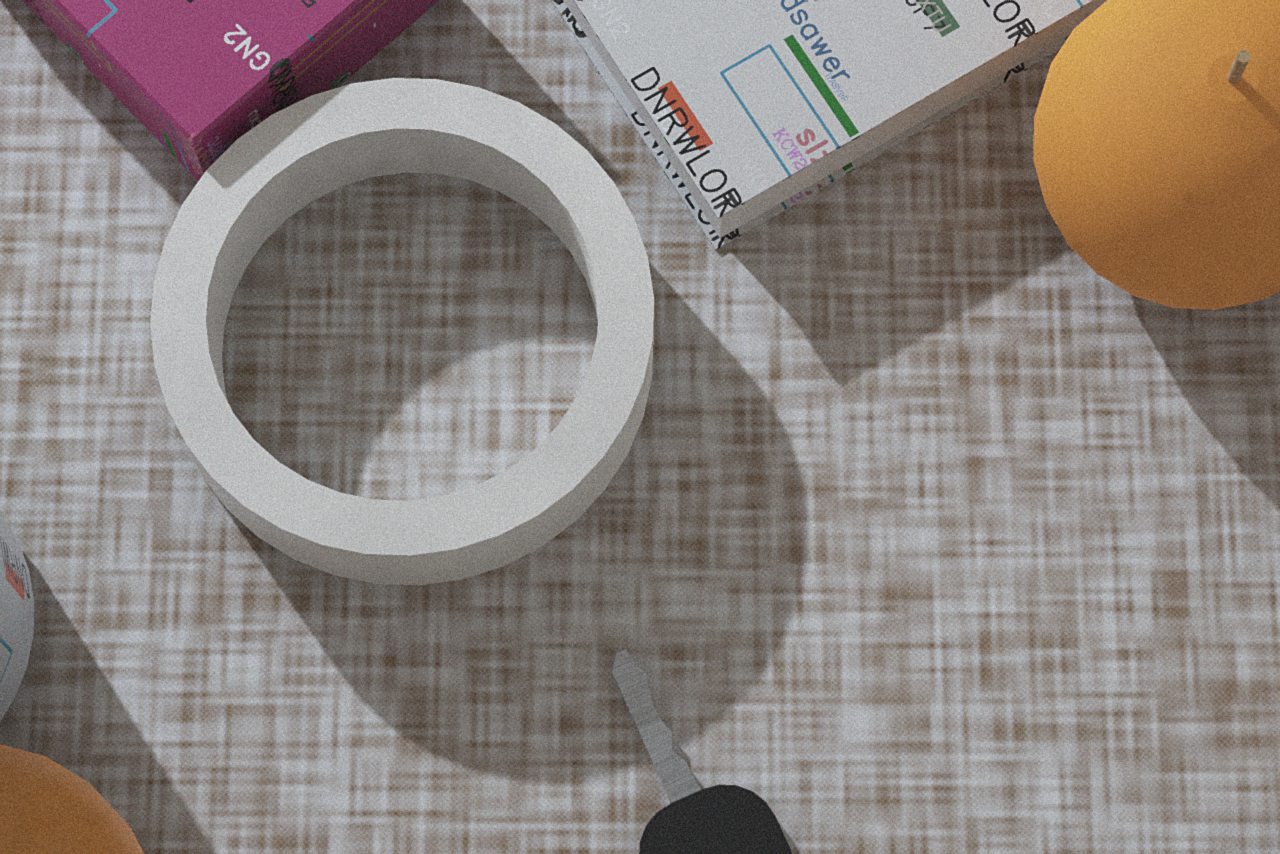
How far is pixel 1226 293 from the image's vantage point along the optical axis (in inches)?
23.35

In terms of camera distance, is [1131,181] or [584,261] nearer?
[1131,181]

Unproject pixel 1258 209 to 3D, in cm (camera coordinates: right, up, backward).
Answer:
(11.5, 4.0, -57.8)

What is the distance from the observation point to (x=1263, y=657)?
1.994 ft

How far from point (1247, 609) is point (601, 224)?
0.147 metres

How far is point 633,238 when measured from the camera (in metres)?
0.607

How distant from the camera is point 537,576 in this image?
61.2 cm

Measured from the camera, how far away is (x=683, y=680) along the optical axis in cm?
60.7

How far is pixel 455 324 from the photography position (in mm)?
627

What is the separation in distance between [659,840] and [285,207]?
0.486 ft

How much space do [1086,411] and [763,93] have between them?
90 millimetres

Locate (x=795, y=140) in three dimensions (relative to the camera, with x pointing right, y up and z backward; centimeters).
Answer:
(3.1, 5.7, -61.8)

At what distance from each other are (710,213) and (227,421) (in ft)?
0.350

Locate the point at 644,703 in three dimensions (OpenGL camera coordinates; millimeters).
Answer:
(1, -53, -602)

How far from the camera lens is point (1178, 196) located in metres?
0.578

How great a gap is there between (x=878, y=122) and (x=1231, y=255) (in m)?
0.078

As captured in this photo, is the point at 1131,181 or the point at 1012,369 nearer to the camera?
the point at 1131,181

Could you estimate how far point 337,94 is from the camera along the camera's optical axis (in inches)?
24.23

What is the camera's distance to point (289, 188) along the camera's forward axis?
0.621 metres

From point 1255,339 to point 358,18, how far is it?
191 mm
